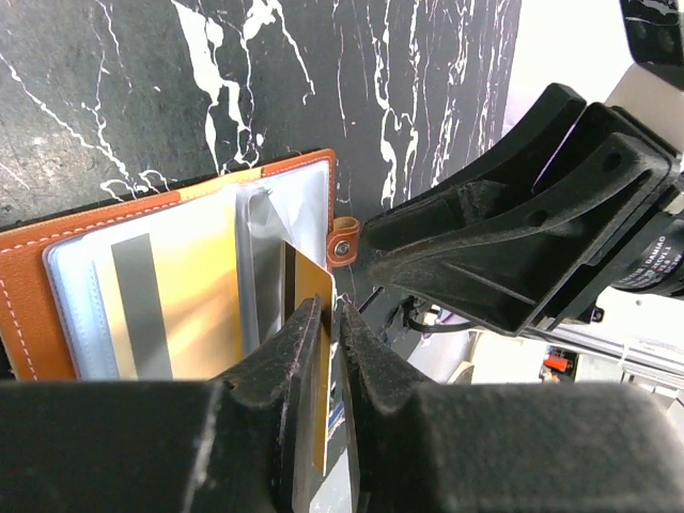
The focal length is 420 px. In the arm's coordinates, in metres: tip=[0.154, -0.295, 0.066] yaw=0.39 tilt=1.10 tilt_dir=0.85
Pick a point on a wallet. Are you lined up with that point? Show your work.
Wallet: at (36, 346)
Going straight down, the gripper lands at: (229, 279)
Error right in the image ≈ -0.070 m
Error up in the image ≈ 0.011 m, after correcting for the viewing angle (in raw pixels, the point is below the landing spot)
Image right, in the arm's axes = (cos(yaw), sin(yaw)) = (cos(0.39), sin(0.39)) = (0.925, 0.380)
Image up, in the arm's axes = (-sin(yaw), cos(yaw)) = (-0.380, 0.925)
Move = error right × image right + error up × image up = -0.070 × (0.925, 0.380) + 0.011 × (-0.380, 0.925) = (-0.069, -0.016) m
Target = tip + move = (0.154, -0.295) + (-0.069, -0.016) = (0.085, -0.311) m
Length of the move = √((-0.069)² + (-0.016)²) = 0.071 m
Lined up (within 0.02 m)? 0.071 ≥ 0.02, so no
